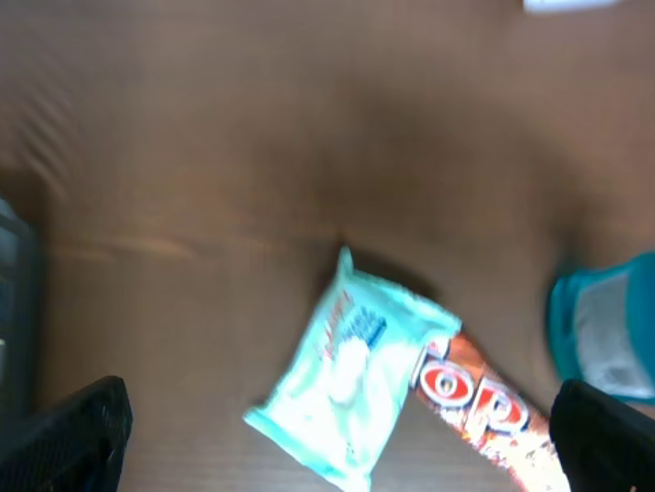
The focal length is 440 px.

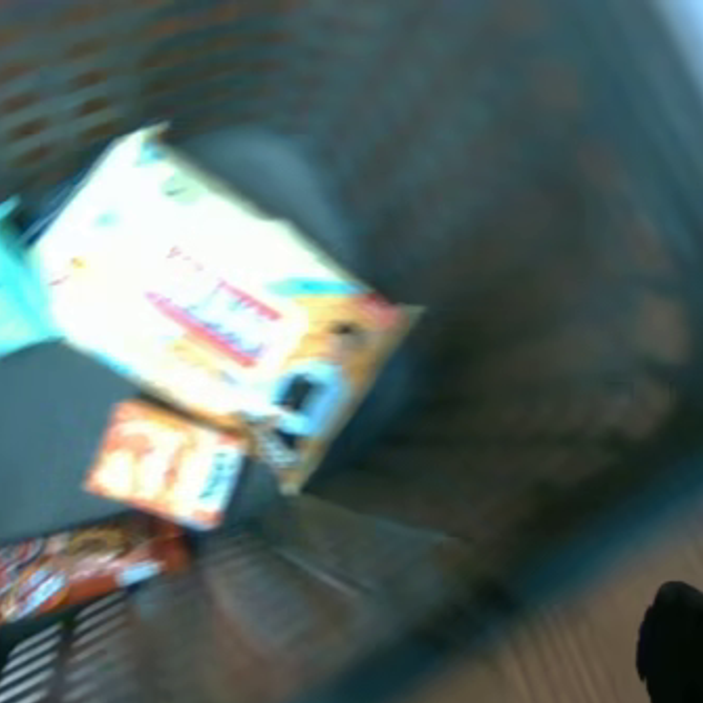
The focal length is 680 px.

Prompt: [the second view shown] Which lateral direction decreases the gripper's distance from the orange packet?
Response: left

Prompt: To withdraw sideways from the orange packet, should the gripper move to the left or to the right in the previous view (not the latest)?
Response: left

